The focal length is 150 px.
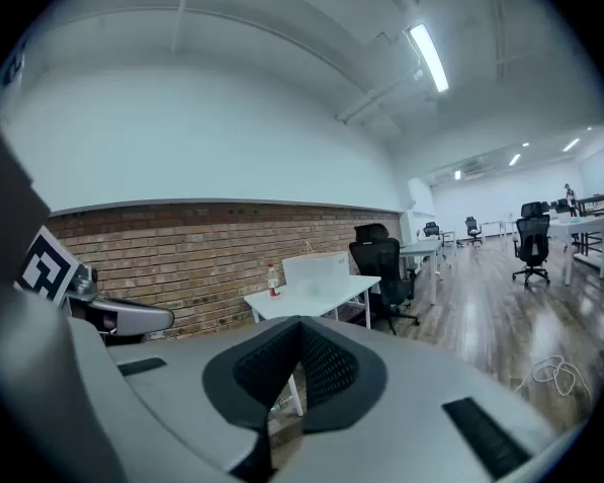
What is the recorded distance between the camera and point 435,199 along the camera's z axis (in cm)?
427.8

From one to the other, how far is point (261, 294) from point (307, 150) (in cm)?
133.6

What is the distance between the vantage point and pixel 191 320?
31.28 inches

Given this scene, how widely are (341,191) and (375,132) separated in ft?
6.743

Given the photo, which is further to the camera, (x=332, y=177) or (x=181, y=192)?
(x=332, y=177)

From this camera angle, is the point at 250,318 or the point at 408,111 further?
the point at 408,111

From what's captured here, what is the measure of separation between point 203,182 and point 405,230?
11.161 ft

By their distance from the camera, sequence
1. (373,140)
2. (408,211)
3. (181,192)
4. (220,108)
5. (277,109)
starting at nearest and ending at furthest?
1. (181,192)
2. (220,108)
3. (277,109)
4. (373,140)
5. (408,211)

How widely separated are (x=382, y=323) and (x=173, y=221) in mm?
2116

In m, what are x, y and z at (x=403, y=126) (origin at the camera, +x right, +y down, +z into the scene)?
(2.037, -2.310, 2.276)

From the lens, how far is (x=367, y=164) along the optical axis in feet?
6.685

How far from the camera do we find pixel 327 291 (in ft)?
2.493

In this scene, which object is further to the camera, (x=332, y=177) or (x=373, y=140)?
(x=373, y=140)

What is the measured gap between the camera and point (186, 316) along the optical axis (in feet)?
2.564

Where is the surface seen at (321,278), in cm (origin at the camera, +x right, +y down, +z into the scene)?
(9.8, 19.2, 76.5)

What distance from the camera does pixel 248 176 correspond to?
38.82 inches

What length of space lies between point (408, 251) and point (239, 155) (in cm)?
221.9

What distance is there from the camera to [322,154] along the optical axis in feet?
4.784

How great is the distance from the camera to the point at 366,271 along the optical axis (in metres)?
1.478

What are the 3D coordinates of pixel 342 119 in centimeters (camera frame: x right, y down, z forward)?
(58.5, -175.4, 181.2)

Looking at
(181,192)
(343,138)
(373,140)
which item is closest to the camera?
(181,192)

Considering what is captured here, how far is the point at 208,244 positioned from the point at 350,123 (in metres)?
2.450

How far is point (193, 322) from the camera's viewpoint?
0.799 metres
